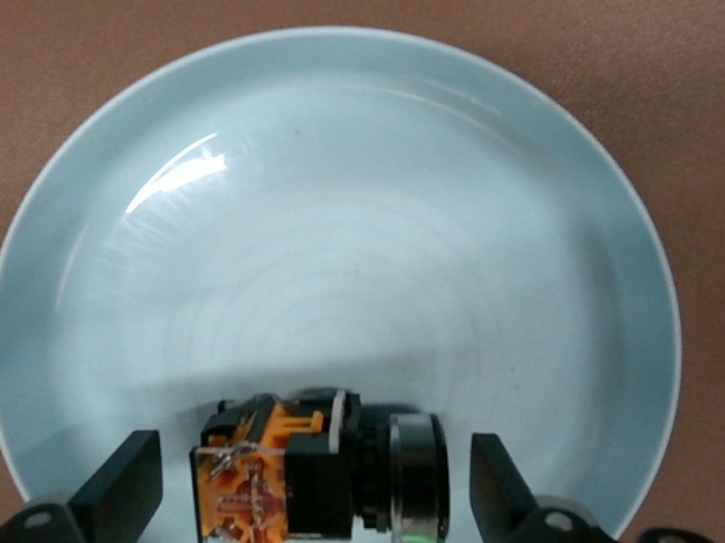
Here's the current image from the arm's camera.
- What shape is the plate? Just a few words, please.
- Round, with a raised rim
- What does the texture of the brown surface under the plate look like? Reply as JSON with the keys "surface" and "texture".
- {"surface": "brown", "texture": "fine and grainy"}
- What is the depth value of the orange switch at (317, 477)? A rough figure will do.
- That's 135 mm.
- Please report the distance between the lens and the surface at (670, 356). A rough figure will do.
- 142 mm, roughly.
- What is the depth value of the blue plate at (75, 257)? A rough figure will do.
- About 143 mm.
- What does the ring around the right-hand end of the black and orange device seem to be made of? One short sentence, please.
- It seems to be made of shiny, silvery metal.
